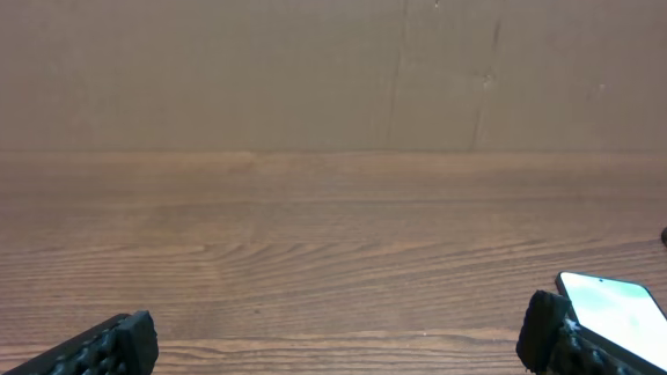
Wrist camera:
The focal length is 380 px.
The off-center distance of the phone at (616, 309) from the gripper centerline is 253 mm to the right.
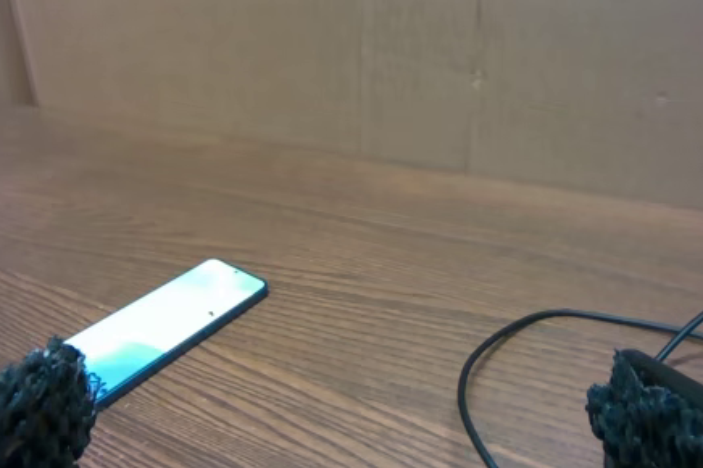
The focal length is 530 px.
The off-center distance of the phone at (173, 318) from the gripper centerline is 141 mm to the left.
